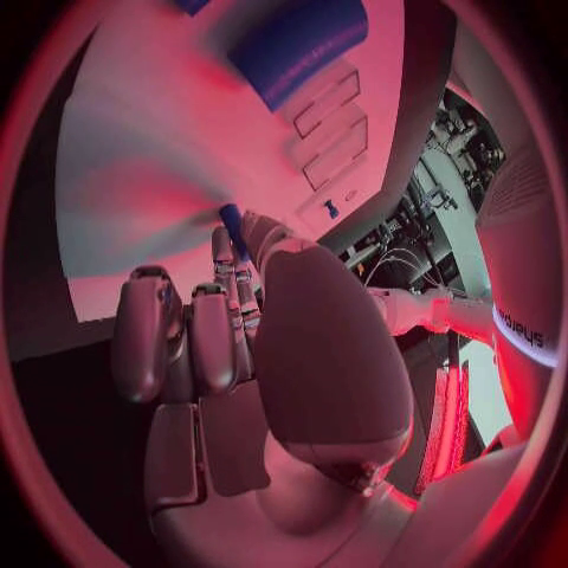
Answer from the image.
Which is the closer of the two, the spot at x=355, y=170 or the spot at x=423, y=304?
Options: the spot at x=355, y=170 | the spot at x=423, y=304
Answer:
the spot at x=355, y=170
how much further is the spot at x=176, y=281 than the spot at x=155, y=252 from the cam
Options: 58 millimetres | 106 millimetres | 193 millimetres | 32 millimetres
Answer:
58 millimetres
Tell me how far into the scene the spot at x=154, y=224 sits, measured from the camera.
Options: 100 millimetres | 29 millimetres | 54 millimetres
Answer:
100 millimetres
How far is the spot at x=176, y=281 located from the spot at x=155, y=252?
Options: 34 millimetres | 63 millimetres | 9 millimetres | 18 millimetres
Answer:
63 millimetres
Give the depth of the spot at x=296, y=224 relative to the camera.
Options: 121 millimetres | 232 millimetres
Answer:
232 millimetres
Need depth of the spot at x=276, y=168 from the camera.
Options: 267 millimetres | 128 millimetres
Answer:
128 millimetres
